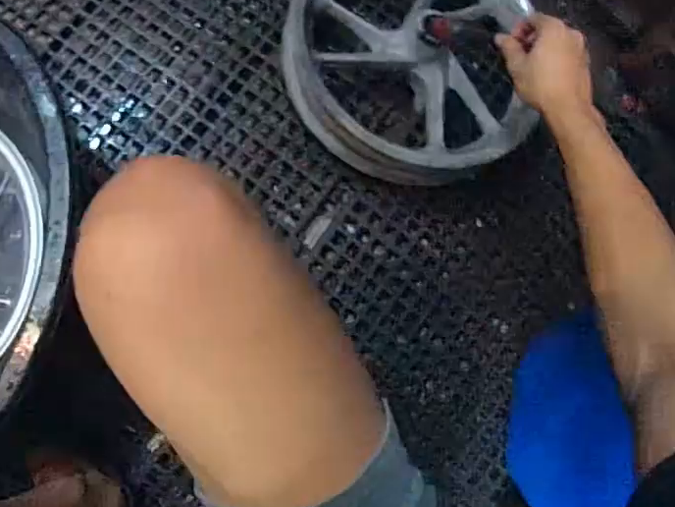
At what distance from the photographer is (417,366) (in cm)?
83.2

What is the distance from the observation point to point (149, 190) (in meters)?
0.277

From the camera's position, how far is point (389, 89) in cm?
83.0

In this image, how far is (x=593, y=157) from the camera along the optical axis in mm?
455

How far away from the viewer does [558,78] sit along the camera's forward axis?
0.502 m

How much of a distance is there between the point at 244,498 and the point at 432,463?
0.552 meters

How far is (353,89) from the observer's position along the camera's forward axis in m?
0.847

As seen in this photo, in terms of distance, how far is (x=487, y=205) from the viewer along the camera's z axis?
87.7cm

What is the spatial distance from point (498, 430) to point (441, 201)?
34.1 cm

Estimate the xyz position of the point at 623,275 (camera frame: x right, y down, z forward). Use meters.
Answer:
(0.196, 0.014, 0.381)

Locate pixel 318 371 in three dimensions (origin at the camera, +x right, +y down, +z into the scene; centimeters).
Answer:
(-1.0, 6.3, 31.8)

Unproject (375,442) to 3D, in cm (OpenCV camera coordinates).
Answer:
(2.4, 11.2, 34.9)

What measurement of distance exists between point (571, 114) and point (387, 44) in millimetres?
331

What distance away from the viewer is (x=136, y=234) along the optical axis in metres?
0.272

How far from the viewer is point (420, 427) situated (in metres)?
0.821
